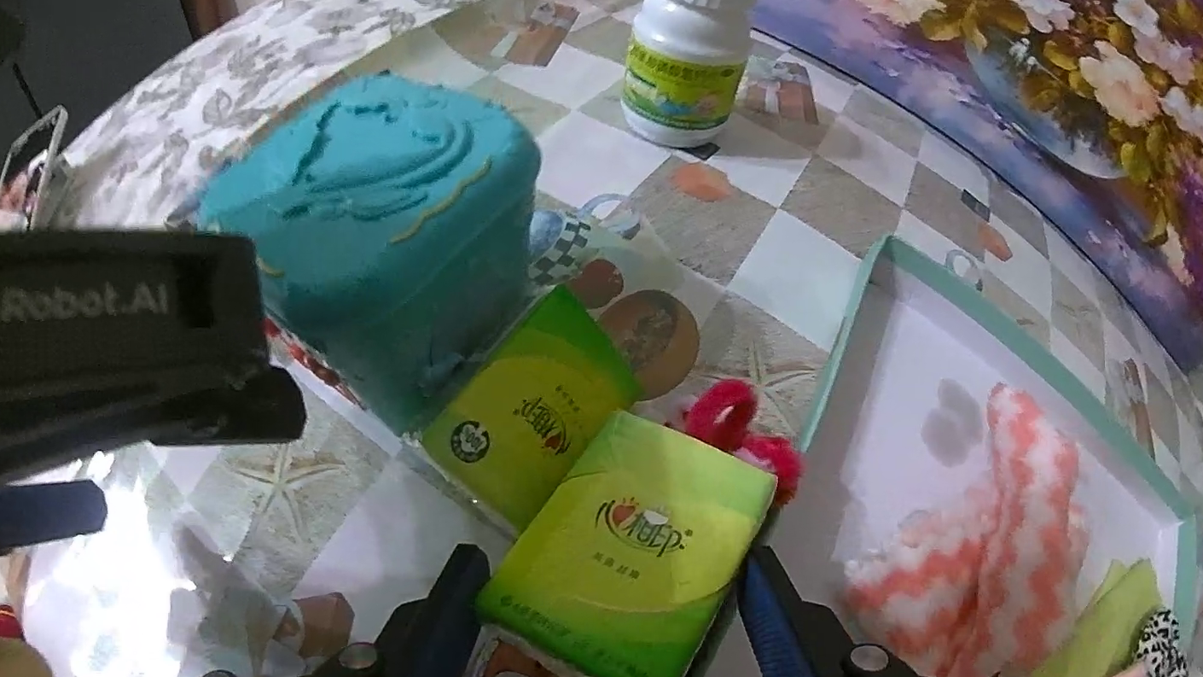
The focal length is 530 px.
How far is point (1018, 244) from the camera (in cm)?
26.0
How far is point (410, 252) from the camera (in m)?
0.100
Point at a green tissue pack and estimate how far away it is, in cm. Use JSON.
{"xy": [614, 582], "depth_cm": 10.1}
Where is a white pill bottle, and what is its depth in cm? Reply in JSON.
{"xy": [690, 32], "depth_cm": 18.3}
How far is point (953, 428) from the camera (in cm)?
19.2
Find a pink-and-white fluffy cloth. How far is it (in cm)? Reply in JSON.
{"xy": [970, 594], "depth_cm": 12.5}
